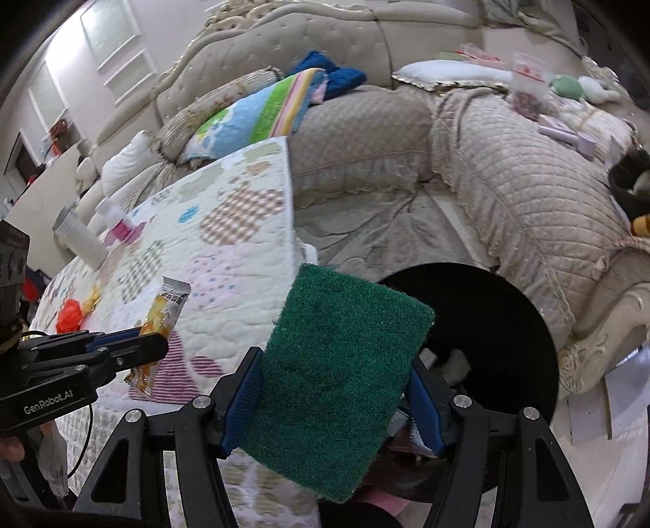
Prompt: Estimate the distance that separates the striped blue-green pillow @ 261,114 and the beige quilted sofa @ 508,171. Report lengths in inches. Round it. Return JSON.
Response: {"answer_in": 35}

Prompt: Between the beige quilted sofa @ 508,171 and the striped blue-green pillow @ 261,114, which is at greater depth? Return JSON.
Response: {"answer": "striped blue-green pillow"}

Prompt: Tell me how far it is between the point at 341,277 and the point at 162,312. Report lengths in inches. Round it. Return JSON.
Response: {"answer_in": 5}

